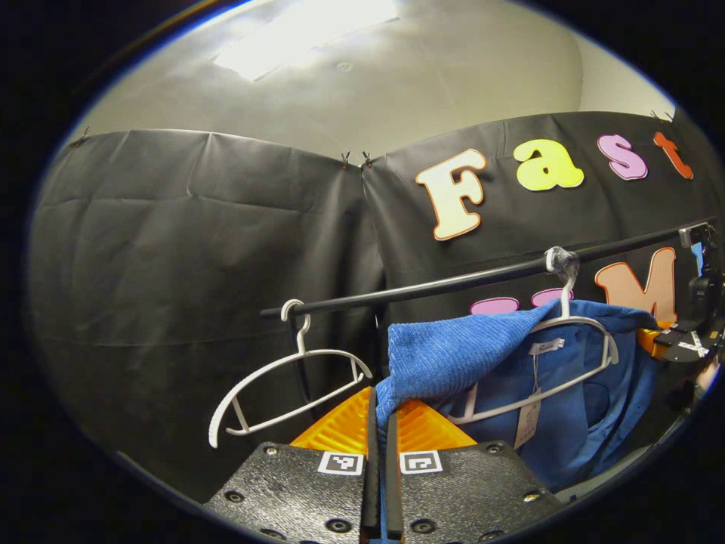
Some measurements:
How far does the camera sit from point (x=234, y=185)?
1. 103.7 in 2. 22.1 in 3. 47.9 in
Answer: 2. 22.1 in
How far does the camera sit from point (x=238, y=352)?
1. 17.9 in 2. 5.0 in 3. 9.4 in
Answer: 1. 17.9 in
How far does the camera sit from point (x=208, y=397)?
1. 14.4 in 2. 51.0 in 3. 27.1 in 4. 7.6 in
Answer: 1. 14.4 in
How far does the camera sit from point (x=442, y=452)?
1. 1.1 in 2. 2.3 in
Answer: 2. 2.3 in
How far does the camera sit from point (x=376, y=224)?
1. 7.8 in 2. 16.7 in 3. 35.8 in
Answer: 3. 35.8 in
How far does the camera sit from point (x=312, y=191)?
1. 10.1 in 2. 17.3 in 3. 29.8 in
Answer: 3. 29.8 in
